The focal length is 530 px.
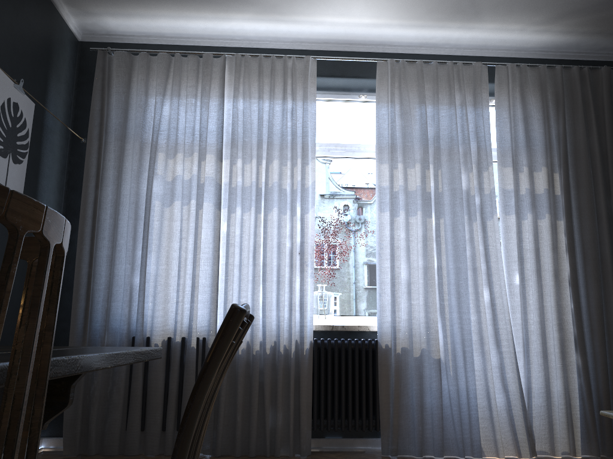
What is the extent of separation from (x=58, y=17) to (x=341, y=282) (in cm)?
274

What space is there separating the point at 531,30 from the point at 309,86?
169 cm

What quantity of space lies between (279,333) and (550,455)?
1.94 m

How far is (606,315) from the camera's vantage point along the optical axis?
366 cm

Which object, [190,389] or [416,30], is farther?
[416,30]

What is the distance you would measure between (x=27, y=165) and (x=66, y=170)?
580 millimetres

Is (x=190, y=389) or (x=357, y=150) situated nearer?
(x=190, y=389)

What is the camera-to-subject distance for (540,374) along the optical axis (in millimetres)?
3581

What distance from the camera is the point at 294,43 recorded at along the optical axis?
4100 millimetres

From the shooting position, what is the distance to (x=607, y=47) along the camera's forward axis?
13.6 ft

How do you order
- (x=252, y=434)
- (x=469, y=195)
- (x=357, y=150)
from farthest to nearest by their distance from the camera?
(x=357, y=150) → (x=469, y=195) → (x=252, y=434)

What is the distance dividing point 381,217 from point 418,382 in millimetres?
1140

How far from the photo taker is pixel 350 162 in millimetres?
4189

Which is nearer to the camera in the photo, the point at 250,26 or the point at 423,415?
the point at 423,415

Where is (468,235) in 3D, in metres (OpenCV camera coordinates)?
(1.13, -0.02, 3.70)

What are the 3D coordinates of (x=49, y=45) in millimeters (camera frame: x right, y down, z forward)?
(-1711, -1285, 3531)

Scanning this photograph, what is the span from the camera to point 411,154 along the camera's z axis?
12.4 feet

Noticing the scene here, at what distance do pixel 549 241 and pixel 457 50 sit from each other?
1.64 meters

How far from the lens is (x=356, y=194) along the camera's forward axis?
4.14 m

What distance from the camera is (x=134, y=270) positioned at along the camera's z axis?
3591mm

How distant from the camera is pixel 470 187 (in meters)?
3.73

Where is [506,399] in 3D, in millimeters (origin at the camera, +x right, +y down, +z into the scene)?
(1304, 1054, 3457)

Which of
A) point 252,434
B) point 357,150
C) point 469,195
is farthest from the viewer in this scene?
point 357,150
